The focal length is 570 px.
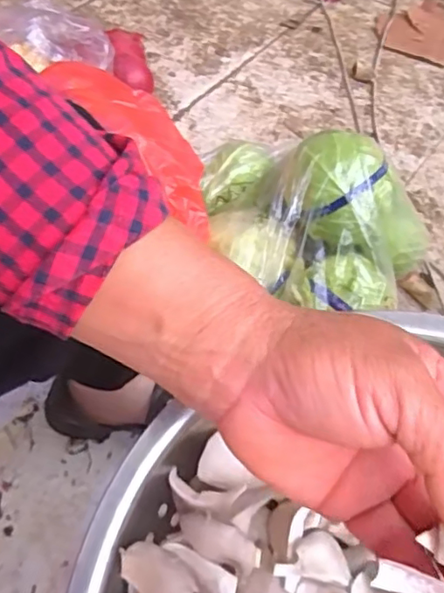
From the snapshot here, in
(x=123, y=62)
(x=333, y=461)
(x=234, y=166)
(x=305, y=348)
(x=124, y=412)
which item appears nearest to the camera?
(x=305, y=348)

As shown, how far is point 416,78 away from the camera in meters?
1.021

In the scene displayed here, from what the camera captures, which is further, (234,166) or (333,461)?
(234,166)

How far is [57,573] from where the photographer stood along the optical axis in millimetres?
647

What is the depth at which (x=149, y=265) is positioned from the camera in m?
0.238

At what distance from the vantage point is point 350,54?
1051mm

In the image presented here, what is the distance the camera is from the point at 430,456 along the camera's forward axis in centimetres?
20.8

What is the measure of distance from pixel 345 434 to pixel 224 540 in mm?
163

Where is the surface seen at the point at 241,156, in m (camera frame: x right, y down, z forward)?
(0.027, -0.198, 0.774)

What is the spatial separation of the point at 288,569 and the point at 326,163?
1.426 feet

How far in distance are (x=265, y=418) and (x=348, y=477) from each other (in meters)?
0.049

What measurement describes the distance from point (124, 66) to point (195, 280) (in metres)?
0.718

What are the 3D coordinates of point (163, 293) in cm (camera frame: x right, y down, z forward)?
(-2.4, -0.3, 23.8)

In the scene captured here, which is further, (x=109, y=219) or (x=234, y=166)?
(x=234, y=166)

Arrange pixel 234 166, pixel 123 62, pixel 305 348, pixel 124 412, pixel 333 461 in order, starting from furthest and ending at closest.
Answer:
1. pixel 123 62
2. pixel 234 166
3. pixel 124 412
4. pixel 333 461
5. pixel 305 348

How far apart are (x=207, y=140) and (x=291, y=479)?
78.5 centimetres

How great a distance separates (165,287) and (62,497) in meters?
0.515

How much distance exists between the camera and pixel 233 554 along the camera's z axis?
0.352 metres

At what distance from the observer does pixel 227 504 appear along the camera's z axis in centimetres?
36.0

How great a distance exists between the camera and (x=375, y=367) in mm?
213

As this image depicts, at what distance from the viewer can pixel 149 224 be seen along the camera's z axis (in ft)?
0.803

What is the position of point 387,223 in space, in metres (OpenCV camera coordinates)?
(0.203, -0.094, 0.700)
